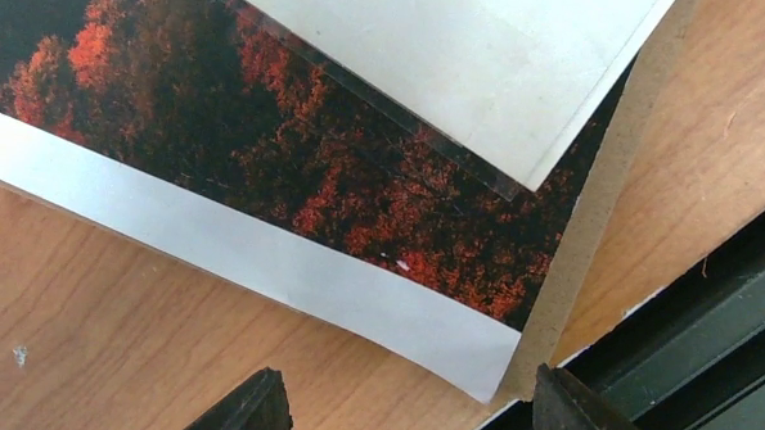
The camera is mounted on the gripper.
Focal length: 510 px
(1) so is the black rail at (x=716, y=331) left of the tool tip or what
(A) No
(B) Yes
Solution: (A) No
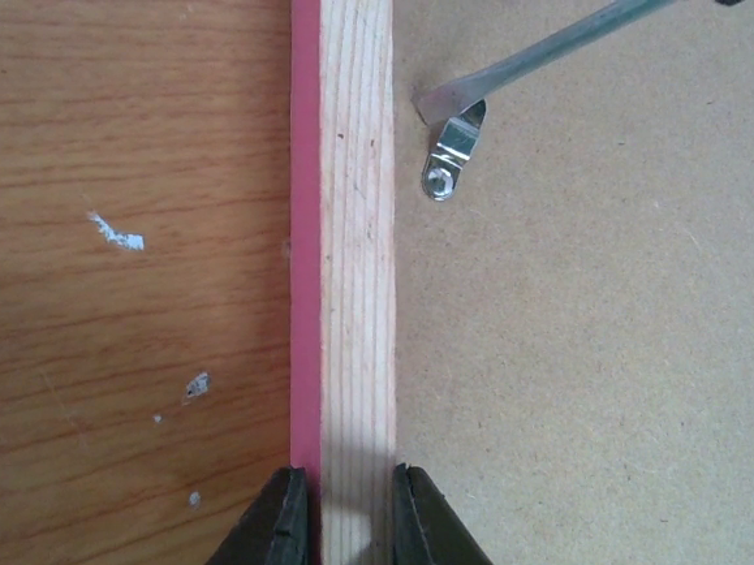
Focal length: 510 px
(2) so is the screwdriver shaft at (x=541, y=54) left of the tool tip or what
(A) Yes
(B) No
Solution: (B) No
